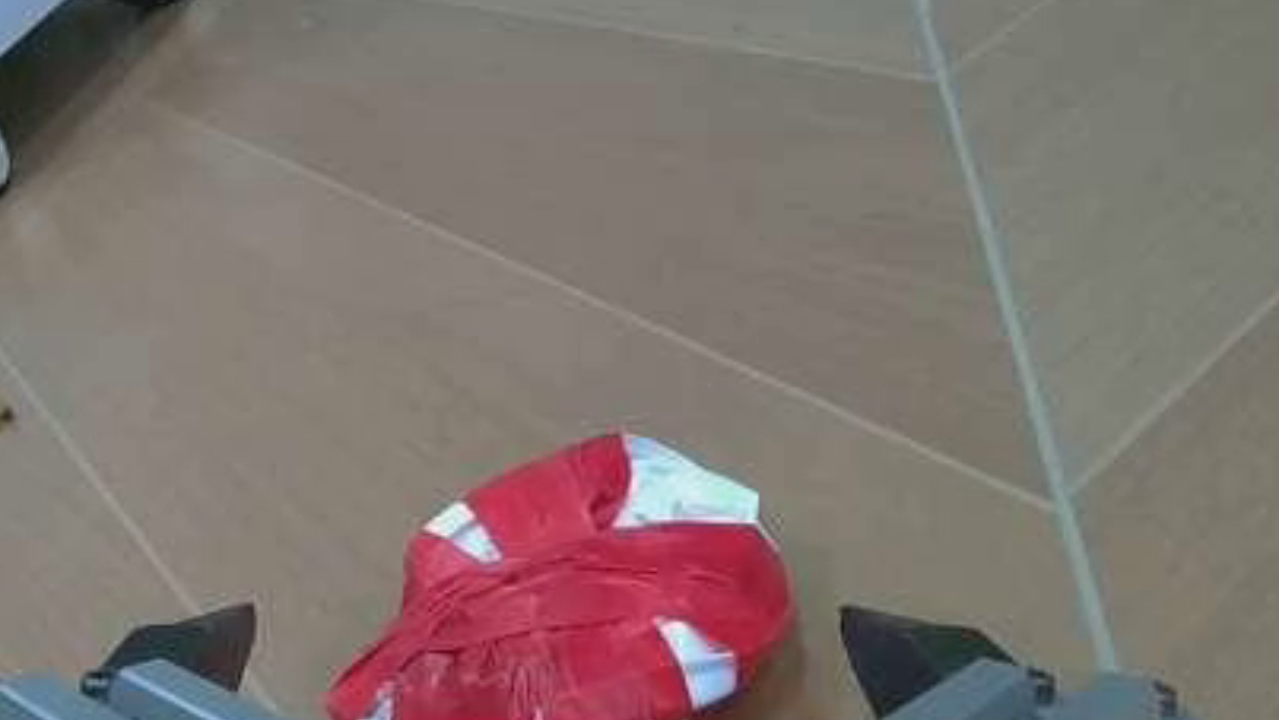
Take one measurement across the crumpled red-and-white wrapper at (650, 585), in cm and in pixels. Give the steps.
Physical size: about 7.3 cm
Edges: (404, 592), (788, 582)
Size in pixels = sqrt((788 - 404)^2 + (592 - 582)^2) = 384 px
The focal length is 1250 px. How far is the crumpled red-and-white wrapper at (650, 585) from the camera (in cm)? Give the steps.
Depth = focal length * physical size / size in pixels = 1250 * 7.3 / 384 = 23.8 cm
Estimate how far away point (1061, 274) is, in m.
0.304
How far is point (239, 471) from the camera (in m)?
0.356
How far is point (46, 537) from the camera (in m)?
0.362
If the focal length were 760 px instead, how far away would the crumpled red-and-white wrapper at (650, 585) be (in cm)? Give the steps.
Depth = focal length * physical size / size in pixels = 760 * 7.3 / 384 = 14.4 cm
